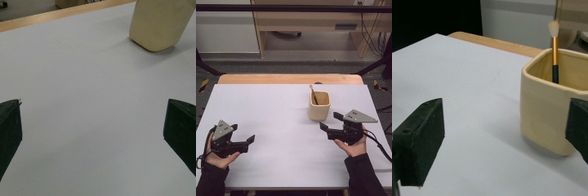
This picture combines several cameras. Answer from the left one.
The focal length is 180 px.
The cup near [161, 23] — depth? Tell me briefly.
It's about 0.315 m away.
Give me the difference in range between the spot at [146, 27] and the spot at [165, 170], the first being farther. Tell me briefly.
Depth difference is 0.136 m.
So which is further, the spot at [79, 36] or the spot at [96, 75]? Tell me briefly.
The spot at [79, 36].
Does the spot at [25, 15] fall at a range of less than 0.8 m from the camera?
no
how far is the cup near [161, 23] from the spot at [79, 36] in real life
Tell me briefly.
Roughly 0.159 m.
Is the camera more than 0.1 m away from the spot at [174, 184]?
yes
From where this photo was taken, how far away is the spot at [167, 29]? Tell me briefly.
The spot at [167, 29] sits about 0.322 m away.
